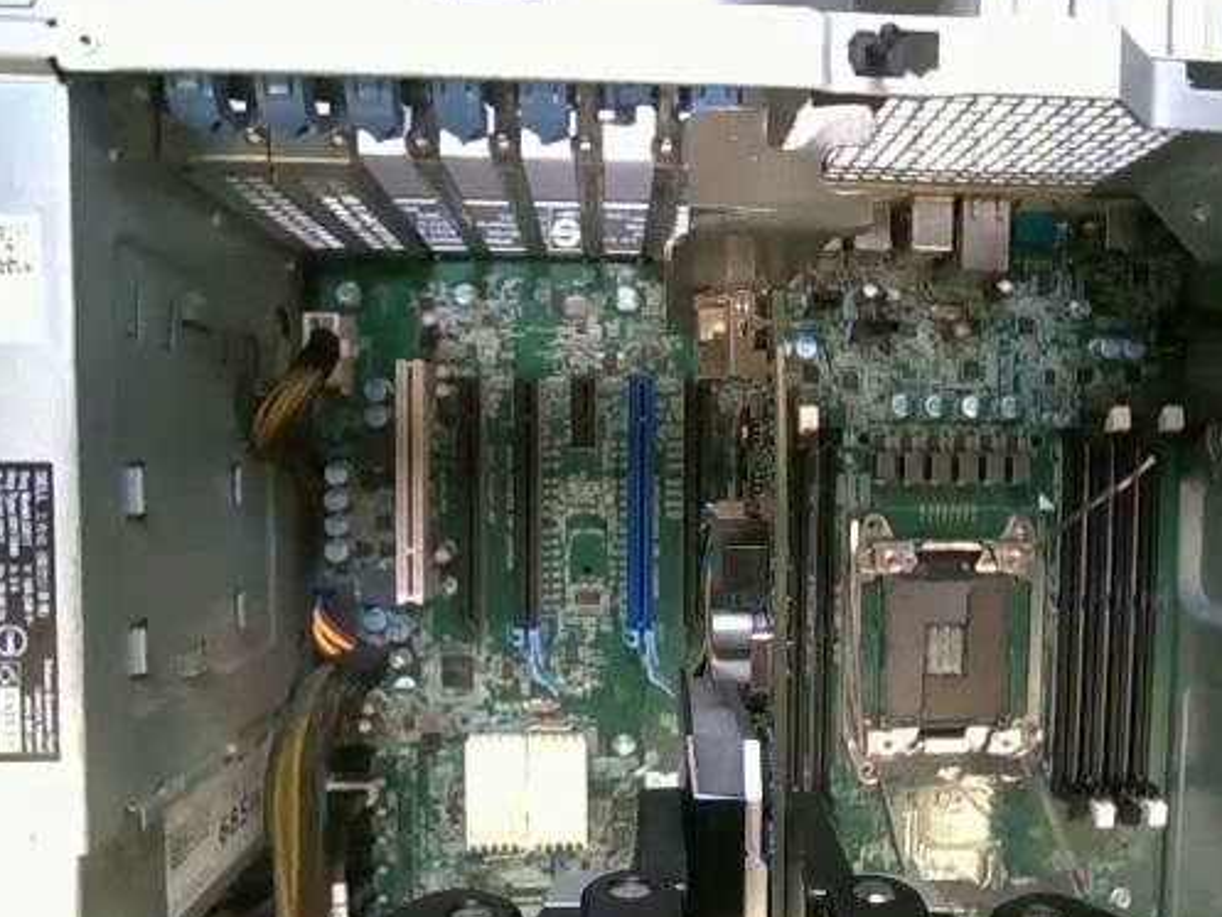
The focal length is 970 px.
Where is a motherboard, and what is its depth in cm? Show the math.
Pixel: (586, 465)
Edge pixels: (318, 565), (1166, 565)
Apparent size = 1166 - 318 = 848 px
True size ≈ 31.6 cm
Depth = focal length × true size / apparent size = 970 × 31.6 / 848 = 36.1 cm
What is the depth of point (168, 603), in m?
0.247
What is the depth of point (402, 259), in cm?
34.9
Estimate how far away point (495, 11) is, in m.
0.197
